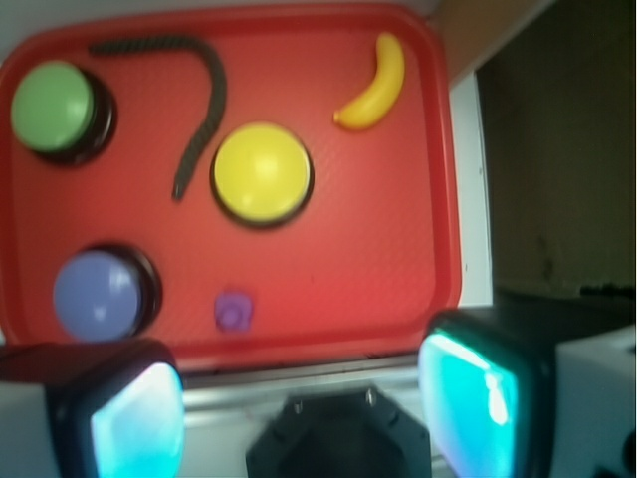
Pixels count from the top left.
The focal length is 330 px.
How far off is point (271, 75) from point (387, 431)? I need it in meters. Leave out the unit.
0.323
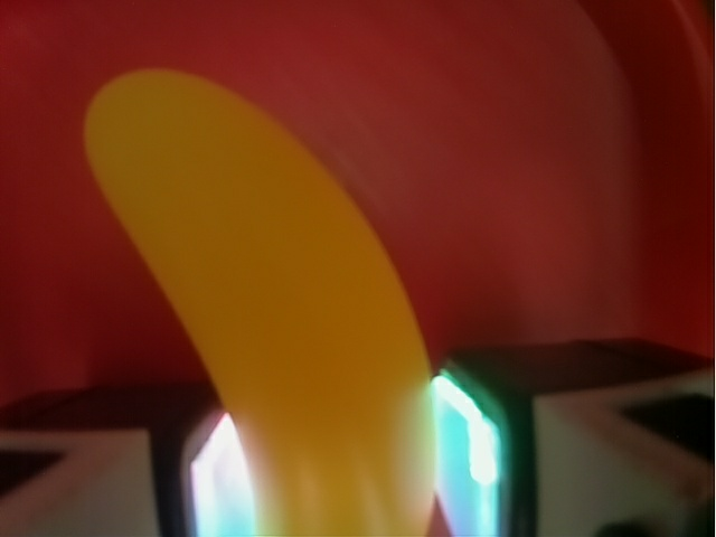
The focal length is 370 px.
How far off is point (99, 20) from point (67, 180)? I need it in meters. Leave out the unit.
0.029
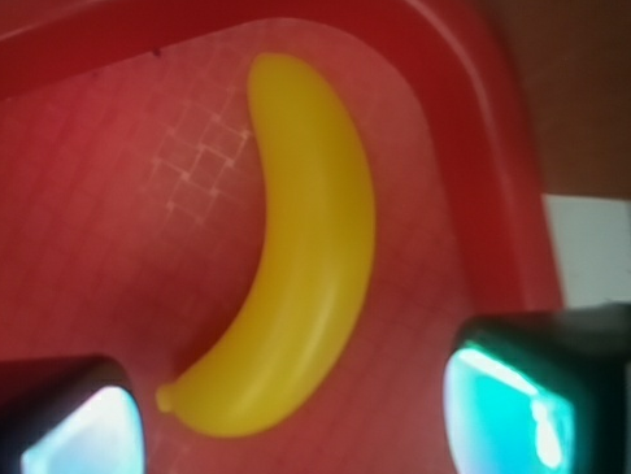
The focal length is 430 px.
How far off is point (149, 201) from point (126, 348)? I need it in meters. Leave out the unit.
0.042
